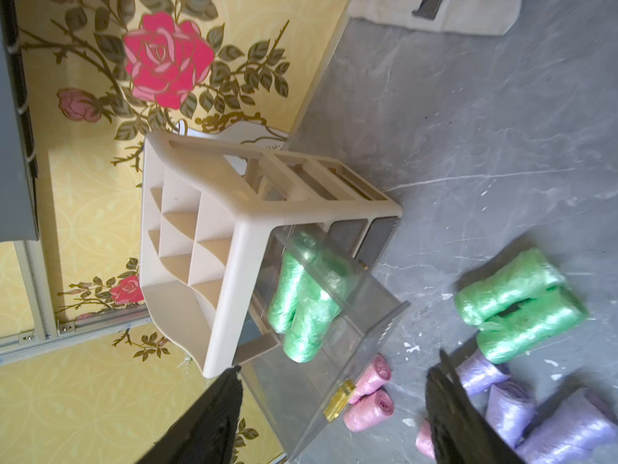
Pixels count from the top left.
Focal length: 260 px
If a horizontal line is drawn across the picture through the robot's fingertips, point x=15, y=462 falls below it.
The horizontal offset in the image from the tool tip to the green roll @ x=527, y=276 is 19.9 cm right.
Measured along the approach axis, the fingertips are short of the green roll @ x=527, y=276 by 15.4 cm.
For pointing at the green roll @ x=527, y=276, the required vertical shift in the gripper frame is down.
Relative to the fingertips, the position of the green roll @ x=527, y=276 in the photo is higher.
